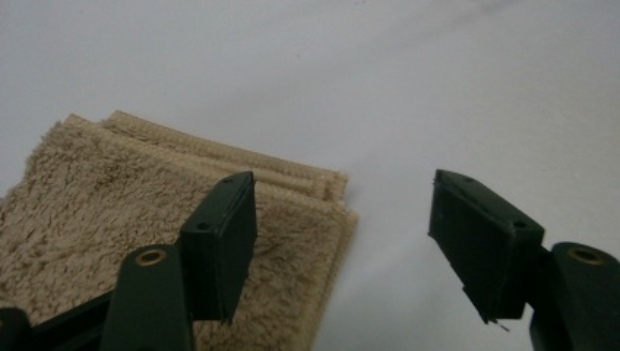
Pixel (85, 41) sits nineteen centimetres from the camera.
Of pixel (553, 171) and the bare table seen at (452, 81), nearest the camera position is pixel (553, 171).
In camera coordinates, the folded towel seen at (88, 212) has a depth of thirteen centimetres.
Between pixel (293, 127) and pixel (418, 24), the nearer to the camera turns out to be pixel (293, 127).
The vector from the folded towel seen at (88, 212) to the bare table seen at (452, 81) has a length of twenty centimetres.
